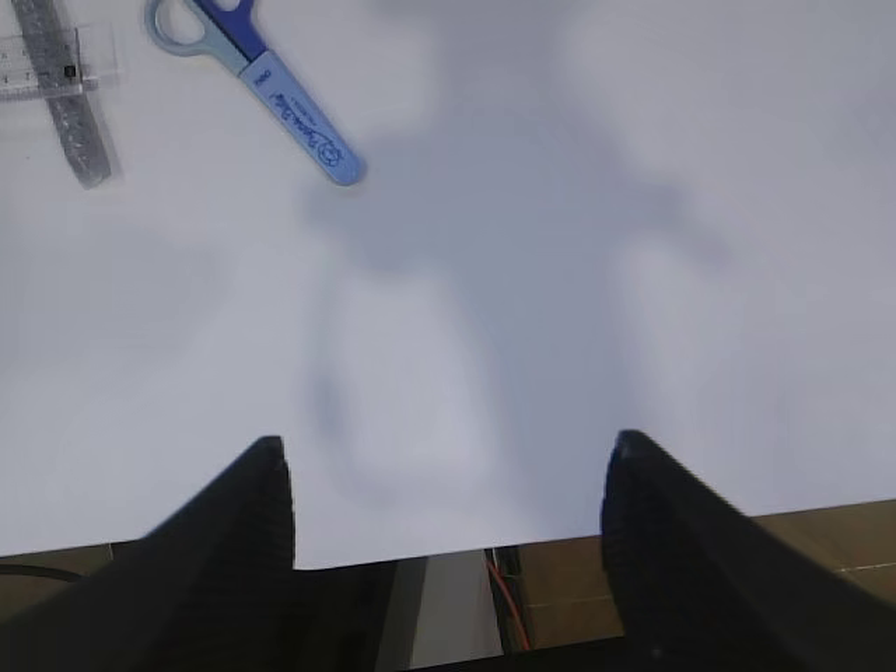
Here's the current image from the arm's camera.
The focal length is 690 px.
Q: Figure out the distance from the fingertips to the scissors.
A: 25.8 centimeters
